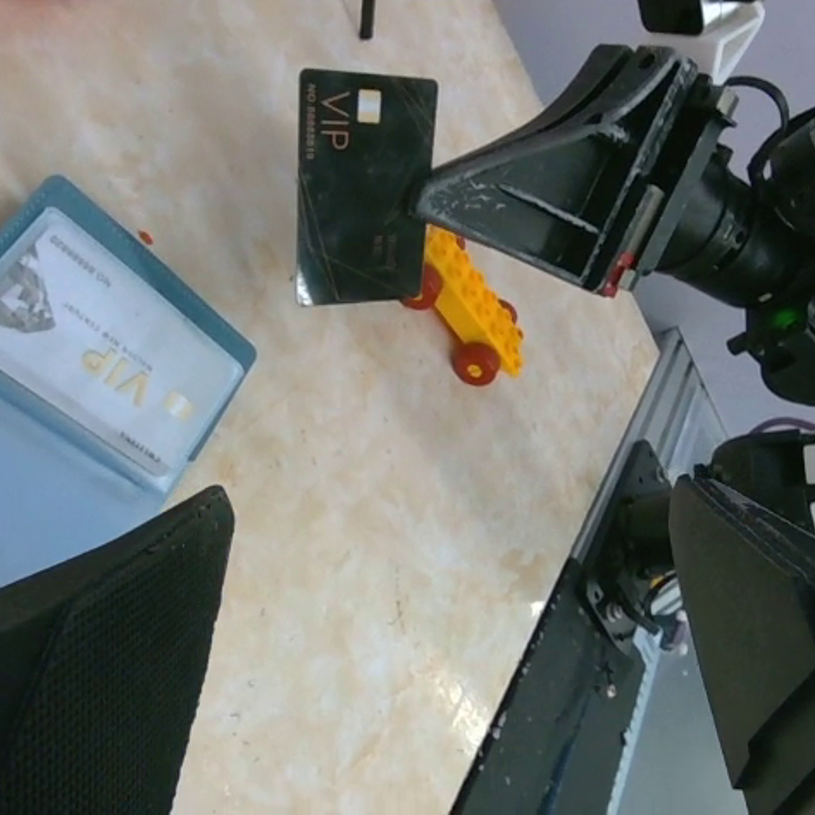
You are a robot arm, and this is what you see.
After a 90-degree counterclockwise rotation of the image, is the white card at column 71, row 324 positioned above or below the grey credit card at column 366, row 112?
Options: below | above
below
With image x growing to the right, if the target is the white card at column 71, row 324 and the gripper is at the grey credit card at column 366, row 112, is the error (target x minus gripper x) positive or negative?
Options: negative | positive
negative
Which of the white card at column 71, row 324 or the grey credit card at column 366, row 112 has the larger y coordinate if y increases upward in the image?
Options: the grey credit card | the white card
the grey credit card
